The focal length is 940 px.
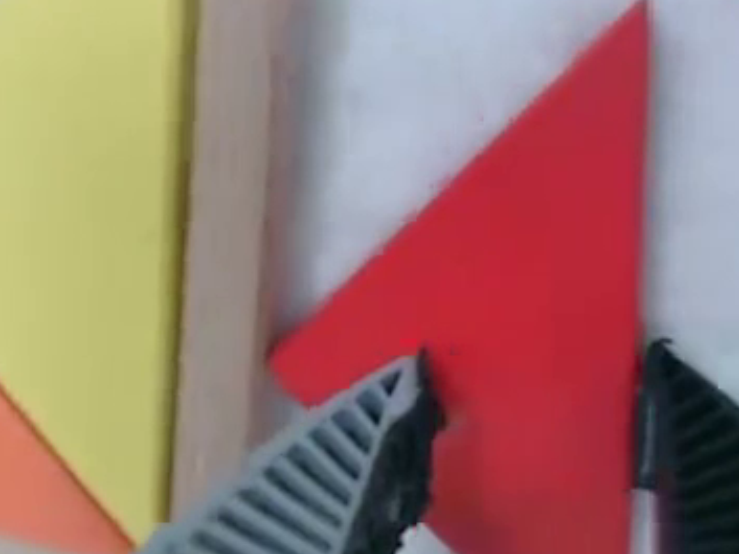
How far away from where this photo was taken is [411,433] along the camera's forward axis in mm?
113

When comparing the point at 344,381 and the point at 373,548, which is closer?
the point at 373,548

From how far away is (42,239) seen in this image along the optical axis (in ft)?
0.441

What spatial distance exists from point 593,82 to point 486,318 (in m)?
0.033

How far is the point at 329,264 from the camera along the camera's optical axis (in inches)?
5.09

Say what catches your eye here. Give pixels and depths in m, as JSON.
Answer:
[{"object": "red triangle", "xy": [536, 327], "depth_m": 0.120}, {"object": "yellow triangle", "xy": [47, 182], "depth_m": 0.132}]

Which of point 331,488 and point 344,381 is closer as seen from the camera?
point 331,488

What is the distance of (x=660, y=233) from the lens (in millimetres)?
116

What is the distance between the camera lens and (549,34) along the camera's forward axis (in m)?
0.112

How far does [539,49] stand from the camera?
0.113 metres

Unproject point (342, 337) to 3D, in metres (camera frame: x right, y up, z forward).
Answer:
(-0.004, -0.008, 0.131)

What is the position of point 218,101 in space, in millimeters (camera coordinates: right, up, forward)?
(-19, 22, 121)

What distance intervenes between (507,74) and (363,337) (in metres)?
0.041

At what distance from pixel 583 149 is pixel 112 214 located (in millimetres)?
62

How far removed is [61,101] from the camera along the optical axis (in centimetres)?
12.7

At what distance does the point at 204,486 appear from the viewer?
142mm
